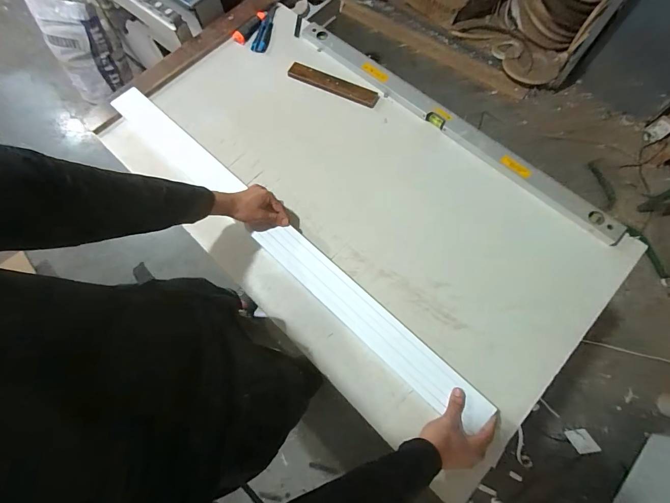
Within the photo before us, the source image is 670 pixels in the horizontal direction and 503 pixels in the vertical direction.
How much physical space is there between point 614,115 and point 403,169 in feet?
5.36

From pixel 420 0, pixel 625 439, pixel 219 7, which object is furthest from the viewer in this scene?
pixel 420 0

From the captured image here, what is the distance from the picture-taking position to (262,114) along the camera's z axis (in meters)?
0.89

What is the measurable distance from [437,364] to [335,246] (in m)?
0.33

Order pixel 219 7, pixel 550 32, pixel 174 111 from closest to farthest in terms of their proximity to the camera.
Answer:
pixel 174 111
pixel 219 7
pixel 550 32

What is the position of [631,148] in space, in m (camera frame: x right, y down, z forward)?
(1.515, -0.525, 1.641)

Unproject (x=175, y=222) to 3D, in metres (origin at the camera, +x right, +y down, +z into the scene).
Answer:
(-0.290, -0.053, 0.581)

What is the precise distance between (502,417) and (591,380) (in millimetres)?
1028

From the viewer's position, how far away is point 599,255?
2.276 feet

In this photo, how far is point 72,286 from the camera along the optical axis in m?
0.36

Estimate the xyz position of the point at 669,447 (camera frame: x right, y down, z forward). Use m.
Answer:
(1.116, 0.653, 1.069)

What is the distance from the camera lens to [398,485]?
18.31 inches

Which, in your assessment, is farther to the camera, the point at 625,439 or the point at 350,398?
the point at 625,439

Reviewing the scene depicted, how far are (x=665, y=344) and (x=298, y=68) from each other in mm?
1809

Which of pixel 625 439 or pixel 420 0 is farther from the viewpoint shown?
pixel 420 0

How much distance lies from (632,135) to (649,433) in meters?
1.41

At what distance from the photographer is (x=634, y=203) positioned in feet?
4.99

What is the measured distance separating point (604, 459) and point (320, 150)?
1437 mm

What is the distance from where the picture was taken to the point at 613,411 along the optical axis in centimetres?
126.8

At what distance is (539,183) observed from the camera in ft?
2.50

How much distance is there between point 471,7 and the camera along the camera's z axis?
1806mm

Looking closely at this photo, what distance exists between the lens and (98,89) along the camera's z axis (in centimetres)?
168.5
